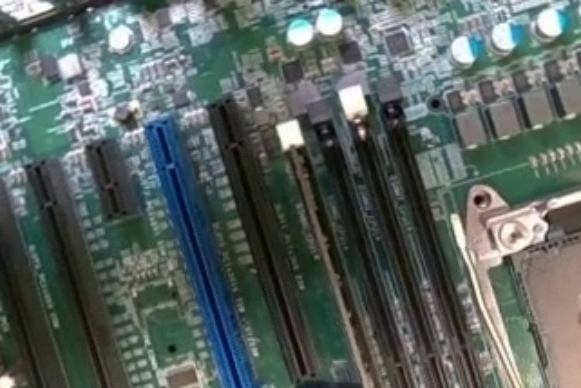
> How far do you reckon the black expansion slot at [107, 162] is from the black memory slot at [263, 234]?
0.053 m
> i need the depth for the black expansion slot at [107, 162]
0.220 m
